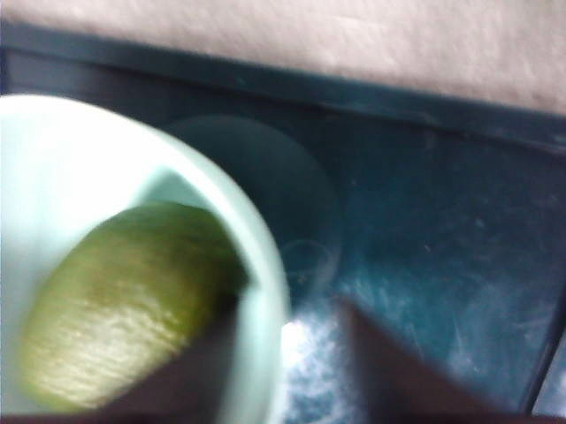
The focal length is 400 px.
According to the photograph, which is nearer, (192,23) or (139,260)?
(139,260)

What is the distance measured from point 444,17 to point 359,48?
0.083 ft

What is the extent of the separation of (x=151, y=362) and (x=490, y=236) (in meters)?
0.104

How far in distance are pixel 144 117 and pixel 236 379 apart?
9.3 centimetres

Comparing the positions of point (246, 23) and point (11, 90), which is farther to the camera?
point (11, 90)

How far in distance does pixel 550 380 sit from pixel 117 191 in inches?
6.35

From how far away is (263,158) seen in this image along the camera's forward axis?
0.443ft

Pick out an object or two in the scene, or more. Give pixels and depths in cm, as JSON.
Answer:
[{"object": "tray", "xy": [424, 222], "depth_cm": 12.8}]

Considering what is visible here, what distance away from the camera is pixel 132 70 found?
0.137 meters

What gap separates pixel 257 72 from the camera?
12.7cm

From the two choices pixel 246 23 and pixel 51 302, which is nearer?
pixel 51 302

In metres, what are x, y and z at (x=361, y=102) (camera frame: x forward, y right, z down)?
(0.122, 0.022, -0.033)

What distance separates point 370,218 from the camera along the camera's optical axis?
0.432 feet

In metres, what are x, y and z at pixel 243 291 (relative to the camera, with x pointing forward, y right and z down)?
(0.118, -0.014, 0.024)

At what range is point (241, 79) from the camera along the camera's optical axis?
0.129 metres

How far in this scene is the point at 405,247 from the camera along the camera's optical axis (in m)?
0.132

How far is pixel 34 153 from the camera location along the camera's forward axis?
0.145 metres

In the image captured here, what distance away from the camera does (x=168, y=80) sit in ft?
0.446
